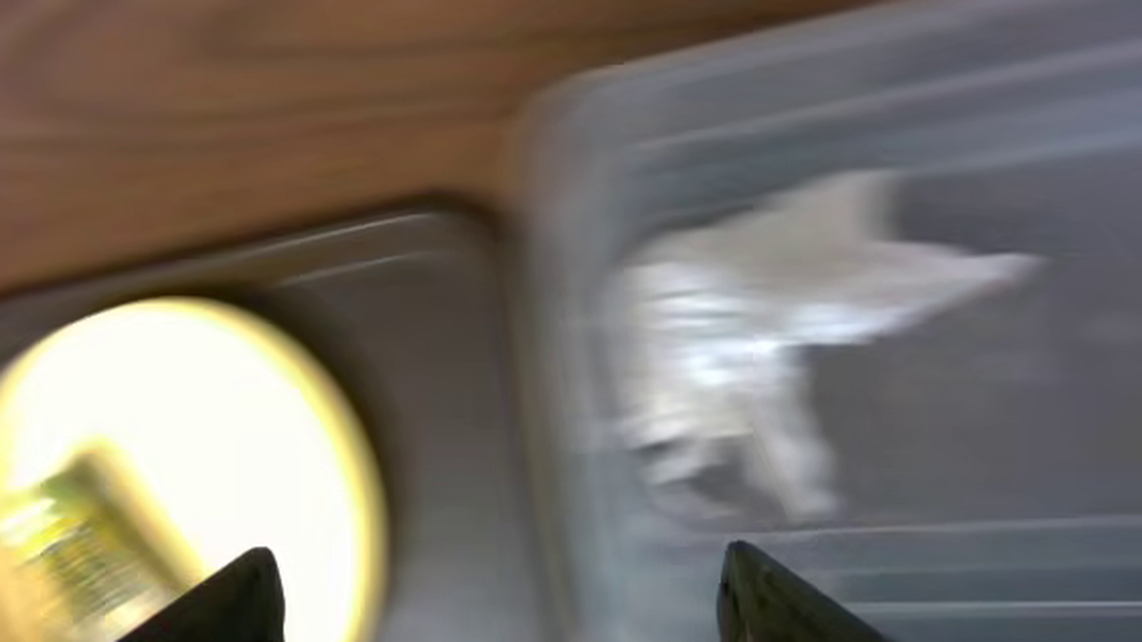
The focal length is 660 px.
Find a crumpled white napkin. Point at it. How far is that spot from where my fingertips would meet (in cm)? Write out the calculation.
Where the fingertips would meet: pixel (486, 603), depth: about 9.5 cm
Crumpled white napkin: pixel (758, 345), depth: about 22.0 cm
Ahead = object depth - fingertip depth = 22.0 - 9.5 = 12.5 cm
Right of the fingertips: about 9.1 cm
Down from the fingertips: about -4.0 cm
Total distance = sqrt(ahead^2 + right^2 + down^2) = sqrt(12.5^2 + 9.1^2 + (-4.0)^2) = 16.0 cm
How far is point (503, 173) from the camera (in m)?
0.251
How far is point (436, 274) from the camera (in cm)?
25.2
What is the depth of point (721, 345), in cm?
22.2
